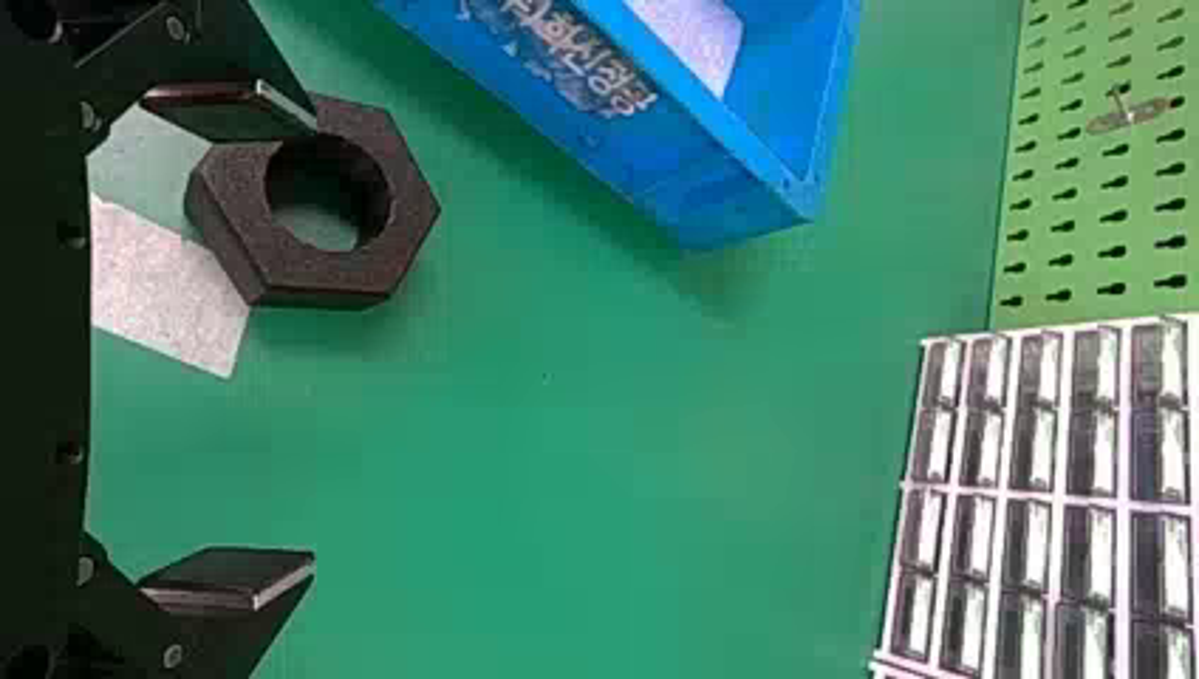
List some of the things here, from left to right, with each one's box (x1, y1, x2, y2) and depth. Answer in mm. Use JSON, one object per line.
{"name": "white paper sheet", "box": [90, 195, 249, 379], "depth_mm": 252}
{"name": "black hexagonal nut", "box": [184, 93, 441, 308], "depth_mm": 228}
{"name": "blue plastic bin", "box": [379, 0, 860, 249], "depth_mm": 363}
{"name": "green pegboard", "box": [990, 0, 1199, 328], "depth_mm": 726}
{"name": "metal pegboard hook", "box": [1086, 82, 1171, 136], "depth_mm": 735}

